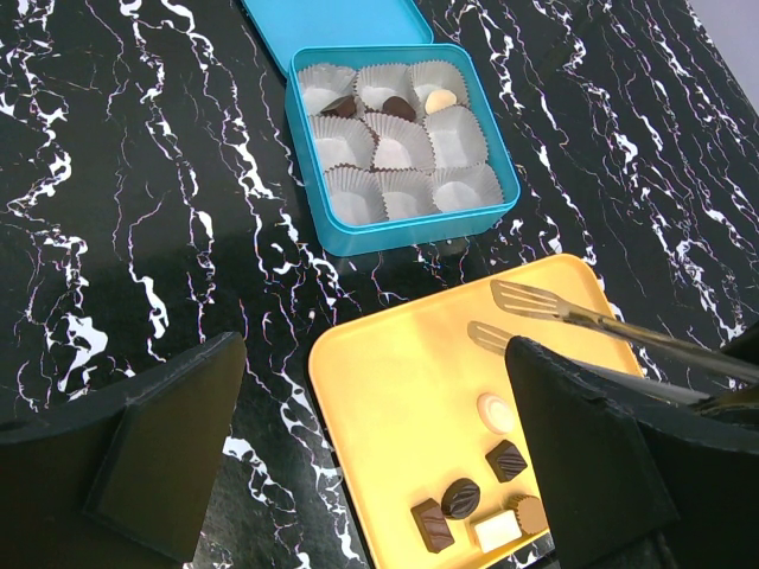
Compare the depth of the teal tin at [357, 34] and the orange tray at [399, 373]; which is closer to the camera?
The orange tray

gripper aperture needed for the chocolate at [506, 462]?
1.1 inches

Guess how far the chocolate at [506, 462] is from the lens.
15.2 inches

